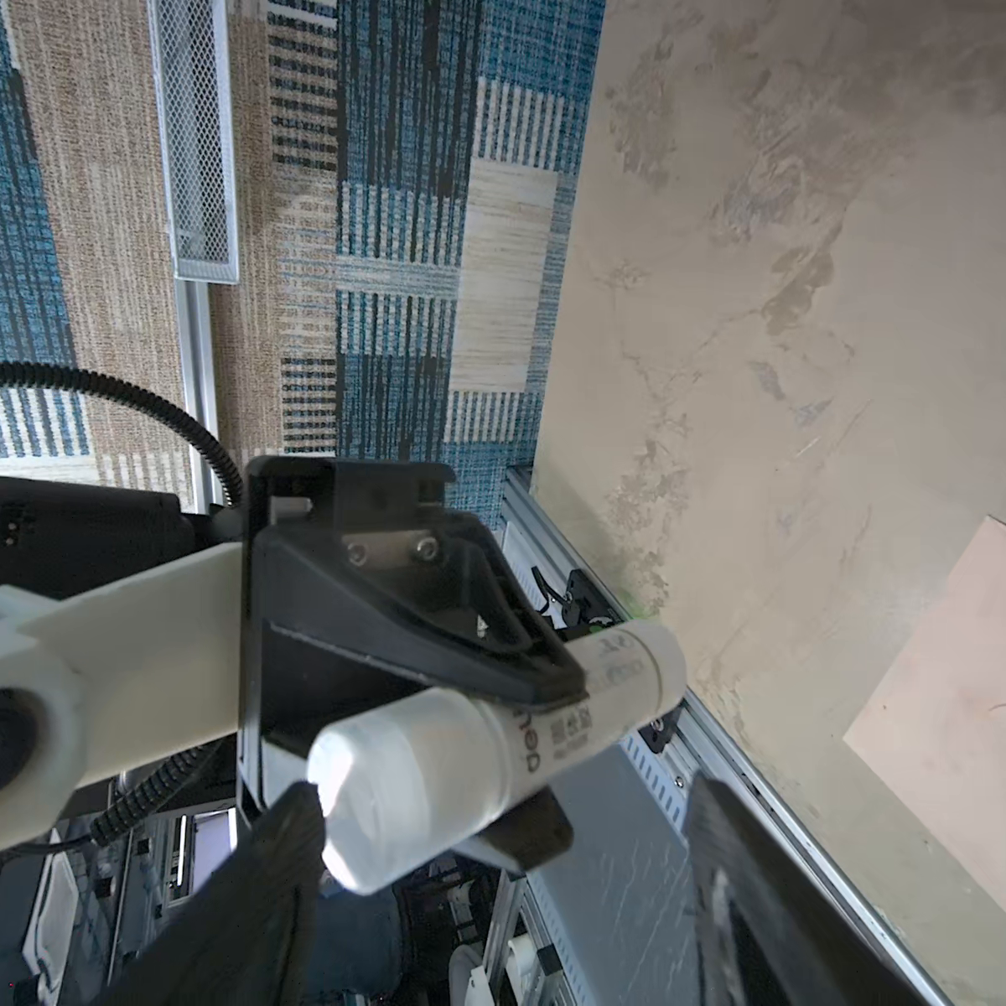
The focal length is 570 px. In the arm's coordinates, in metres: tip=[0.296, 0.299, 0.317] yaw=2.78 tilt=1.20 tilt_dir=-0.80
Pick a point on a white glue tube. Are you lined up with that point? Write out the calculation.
White glue tube: at (499, 739)
Spot straight below the gripper: (503, 820)
Error right in the image ≈ -0.010 m
Error up in the image ≈ 0.008 m
Image right, in the arm's axes = (cos(yaw), sin(yaw)) = (cos(2.78), sin(2.78)) = (-0.935, 0.354)
Image up, in the arm's axes = (-sin(yaw), cos(yaw)) = (-0.354, -0.935)
Move = error right * image right + error up * image up = -0.010 * (-0.935, 0.354) + 0.008 * (-0.354, -0.935) = (0.007, -0.011) m
Target = tip + move = (0.296, 0.299) + (0.007, -0.011) = (0.303, 0.288) m
Length of the move = sqrt(0.007^2 + (-0.011)^2) = 0.013 m
Lined up (within 0.02 m)? 0.013 < 0.02, so yes
